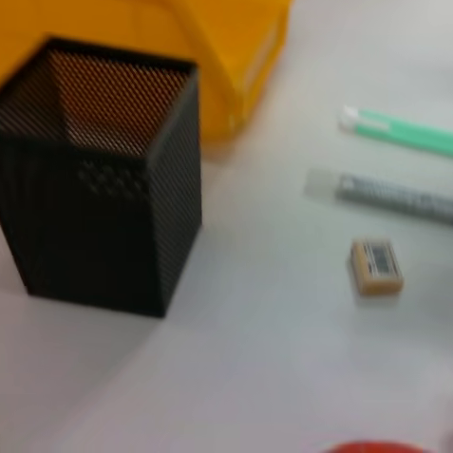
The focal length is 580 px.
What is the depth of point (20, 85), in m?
0.25
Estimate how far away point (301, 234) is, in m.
0.34
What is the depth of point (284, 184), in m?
0.37
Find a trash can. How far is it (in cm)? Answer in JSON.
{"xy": [99, 197], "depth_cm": 23.3}
